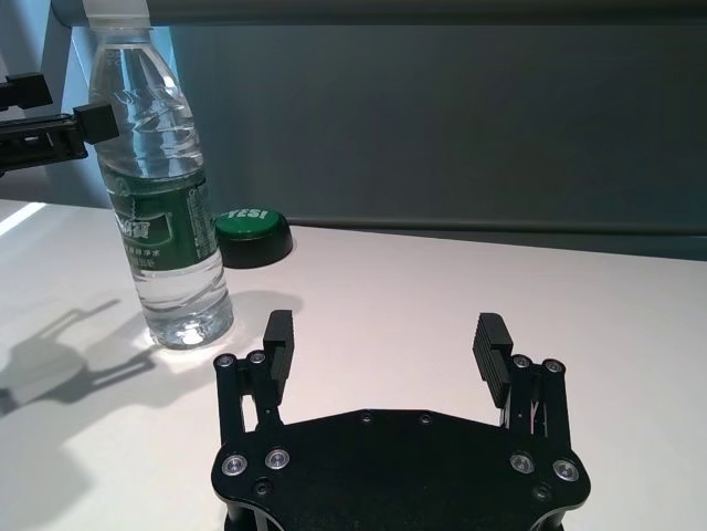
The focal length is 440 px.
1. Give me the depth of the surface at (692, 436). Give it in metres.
0.250 m
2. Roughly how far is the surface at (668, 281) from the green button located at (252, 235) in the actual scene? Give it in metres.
0.386 m
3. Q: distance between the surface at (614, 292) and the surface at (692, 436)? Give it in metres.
0.154 m
